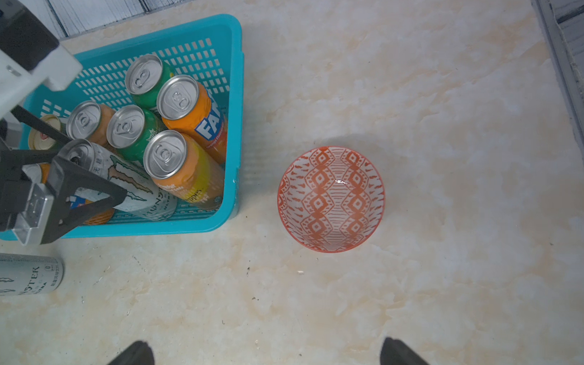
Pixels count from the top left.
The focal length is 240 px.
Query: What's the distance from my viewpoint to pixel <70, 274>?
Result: 35.7 cm
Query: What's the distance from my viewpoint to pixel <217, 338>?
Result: 29.3 cm
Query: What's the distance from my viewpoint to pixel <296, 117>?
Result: 37.2 cm
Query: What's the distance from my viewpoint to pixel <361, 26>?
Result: 40.0 cm
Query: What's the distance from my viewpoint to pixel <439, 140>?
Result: 32.7 cm
